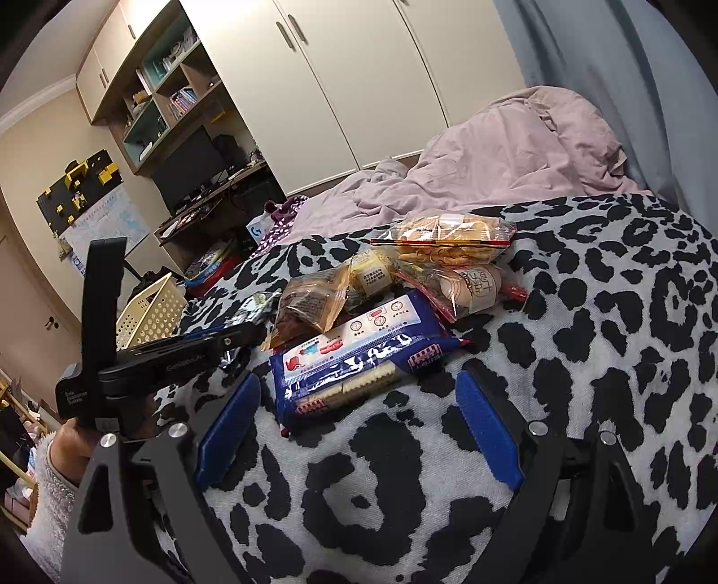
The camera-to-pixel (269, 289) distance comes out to 11.5 inches.
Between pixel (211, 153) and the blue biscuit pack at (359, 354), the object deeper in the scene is pixel (211, 153).
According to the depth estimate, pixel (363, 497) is 4.2 inches from the camera.
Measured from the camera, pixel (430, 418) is 5.0 inches away.
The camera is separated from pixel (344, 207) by 32.3 inches.
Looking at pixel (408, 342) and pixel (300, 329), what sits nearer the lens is pixel (408, 342).
